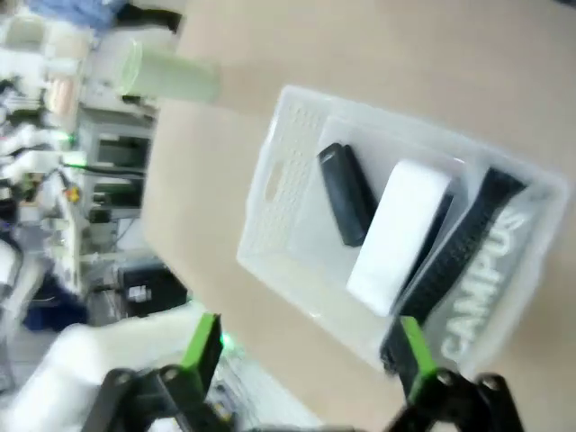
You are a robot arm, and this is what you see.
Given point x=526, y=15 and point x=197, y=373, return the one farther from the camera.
Point x=526, y=15
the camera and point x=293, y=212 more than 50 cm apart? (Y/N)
N
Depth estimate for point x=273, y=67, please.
Approximately 41.4 cm
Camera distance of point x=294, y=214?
Approximately 37.4 cm
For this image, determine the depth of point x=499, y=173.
Approximately 15.7 cm
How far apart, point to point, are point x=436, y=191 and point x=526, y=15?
Approximately 19.8 cm
